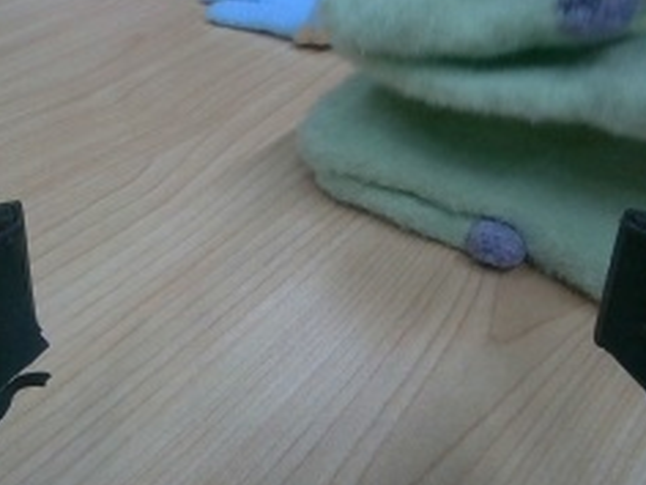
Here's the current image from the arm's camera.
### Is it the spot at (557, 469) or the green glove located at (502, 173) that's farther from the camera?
green glove located at (502, 173)

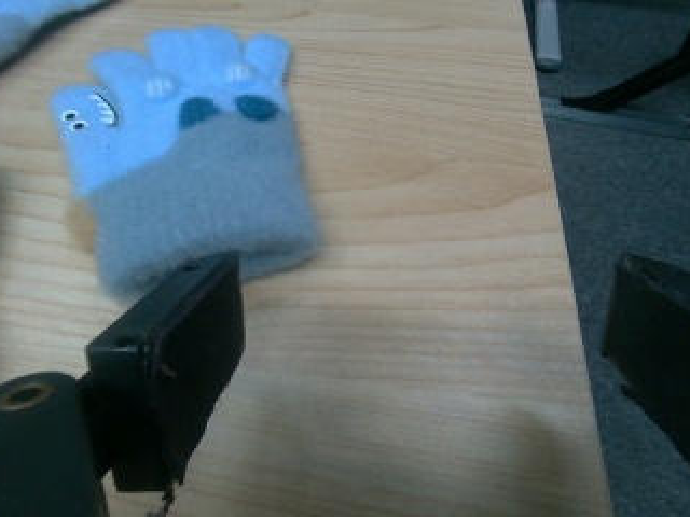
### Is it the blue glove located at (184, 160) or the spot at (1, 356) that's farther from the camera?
blue glove located at (184, 160)

